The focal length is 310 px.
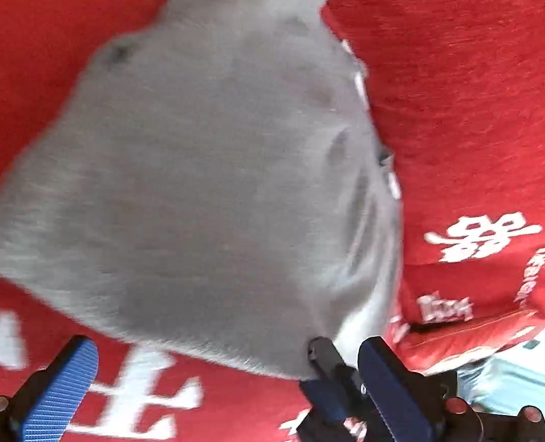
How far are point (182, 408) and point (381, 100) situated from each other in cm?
37.2

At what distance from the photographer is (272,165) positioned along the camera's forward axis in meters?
0.172

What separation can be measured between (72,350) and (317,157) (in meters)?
0.178

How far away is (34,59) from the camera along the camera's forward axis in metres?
0.085

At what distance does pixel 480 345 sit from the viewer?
55.5cm

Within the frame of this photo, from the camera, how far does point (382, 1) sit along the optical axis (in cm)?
25.9

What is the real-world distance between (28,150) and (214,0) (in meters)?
0.115

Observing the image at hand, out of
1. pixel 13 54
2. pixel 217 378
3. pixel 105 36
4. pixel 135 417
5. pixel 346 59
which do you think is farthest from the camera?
pixel 346 59

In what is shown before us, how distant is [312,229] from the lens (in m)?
0.203

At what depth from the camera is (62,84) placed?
0.317ft

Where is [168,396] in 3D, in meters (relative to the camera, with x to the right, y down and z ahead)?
(-0.059, 0.104, 0.159)

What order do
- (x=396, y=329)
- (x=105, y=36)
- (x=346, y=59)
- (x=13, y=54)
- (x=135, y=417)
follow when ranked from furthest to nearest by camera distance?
(x=396, y=329), (x=346, y=59), (x=135, y=417), (x=105, y=36), (x=13, y=54)

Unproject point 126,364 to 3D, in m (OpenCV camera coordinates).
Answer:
(-0.071, 0.072, 0.134)

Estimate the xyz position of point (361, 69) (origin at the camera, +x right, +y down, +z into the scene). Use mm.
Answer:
(107, -173, 324)

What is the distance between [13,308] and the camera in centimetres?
9.0

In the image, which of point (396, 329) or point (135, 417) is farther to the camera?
point (396, 329)

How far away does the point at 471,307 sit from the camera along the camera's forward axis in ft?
1.888

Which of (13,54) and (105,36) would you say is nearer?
(13,54)

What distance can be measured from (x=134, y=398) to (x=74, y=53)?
0.174m

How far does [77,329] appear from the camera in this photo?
0.371 ft

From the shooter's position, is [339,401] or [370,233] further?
[370,233]

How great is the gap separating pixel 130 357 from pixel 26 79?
13.8 cm

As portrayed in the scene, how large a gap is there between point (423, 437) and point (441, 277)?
24.21 inches
